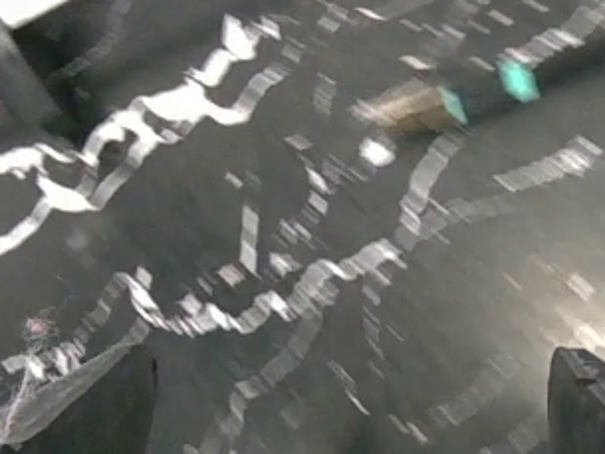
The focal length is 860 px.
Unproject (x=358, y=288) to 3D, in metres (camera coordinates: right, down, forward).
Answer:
(0.016, 0.017, 0.240)

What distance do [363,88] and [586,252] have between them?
0.08 meters

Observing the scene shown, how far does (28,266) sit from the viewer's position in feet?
0.89

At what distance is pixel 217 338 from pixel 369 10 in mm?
106

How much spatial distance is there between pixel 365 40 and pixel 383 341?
89 millimetres

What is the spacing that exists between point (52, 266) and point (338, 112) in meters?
0.10

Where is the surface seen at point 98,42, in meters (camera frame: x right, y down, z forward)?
(-0.063, -0.058, 0.280)

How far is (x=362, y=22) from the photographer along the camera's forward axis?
0.26 m

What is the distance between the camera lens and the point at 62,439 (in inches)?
4.33

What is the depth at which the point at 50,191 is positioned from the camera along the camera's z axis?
273 mm

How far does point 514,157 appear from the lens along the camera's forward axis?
236mm

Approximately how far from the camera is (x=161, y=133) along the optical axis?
0.27 metres

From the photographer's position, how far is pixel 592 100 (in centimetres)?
23.4

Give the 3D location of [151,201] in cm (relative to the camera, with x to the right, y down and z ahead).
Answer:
(-4.4, -0.7, 26.3)

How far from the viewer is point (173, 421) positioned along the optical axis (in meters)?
0.25

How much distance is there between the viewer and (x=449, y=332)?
230 mm
